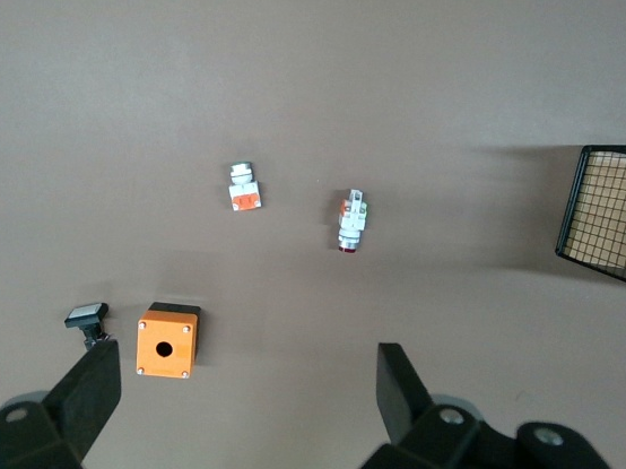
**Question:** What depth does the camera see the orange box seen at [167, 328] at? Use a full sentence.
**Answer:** From the lens, the orange box seen at [167, 328] is about 57.2 cm away.

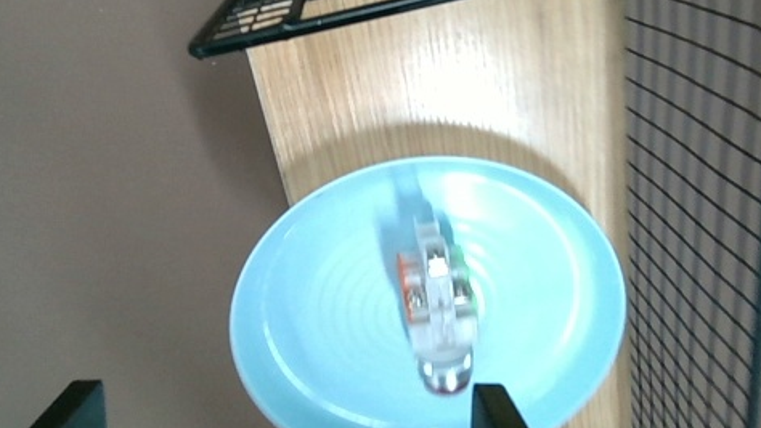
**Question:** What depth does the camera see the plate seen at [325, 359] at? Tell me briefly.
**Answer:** From the lens, the plate is about 32.4 cm away.

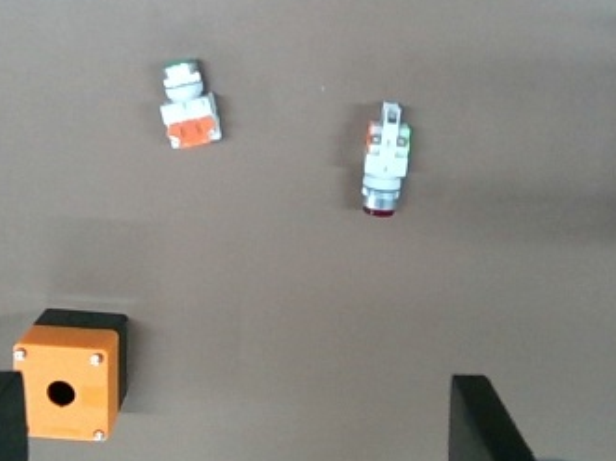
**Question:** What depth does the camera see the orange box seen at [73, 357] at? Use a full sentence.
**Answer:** From the lens, the orange box seen at [73, 357] is about 53.8 cm away.

